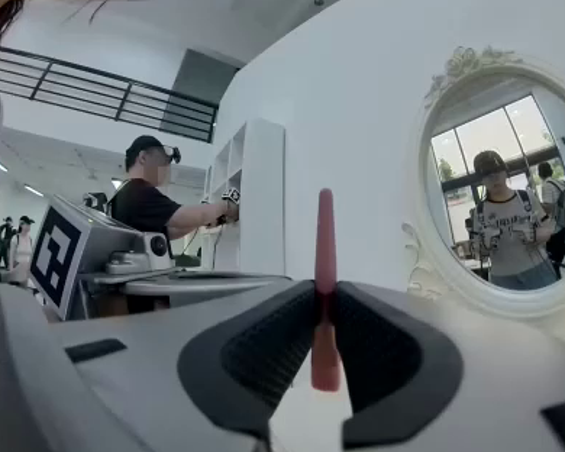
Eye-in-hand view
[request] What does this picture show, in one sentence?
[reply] A close-up gripper view of a slim pinkish-red item held between two black jaws, with people, white furniture and a decorative mirror in the room beyond.
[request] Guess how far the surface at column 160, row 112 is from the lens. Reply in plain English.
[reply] It's 3.25 m away.
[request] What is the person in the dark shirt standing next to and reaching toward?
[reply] a white shelf unit
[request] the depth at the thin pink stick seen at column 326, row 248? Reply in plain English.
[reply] Around 0.12 m.
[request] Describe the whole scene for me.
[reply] A black-tipped gripper holds a thin reddish-pink stick upright in a bright, white-walled room. On the left, a person in a black cap and dark shirt reaches toward a white shelf, near a device with a black-and-white square marker. An ornate white-framed mirror on the right reflects a person in a cap and a light shirt, with large windows behind.
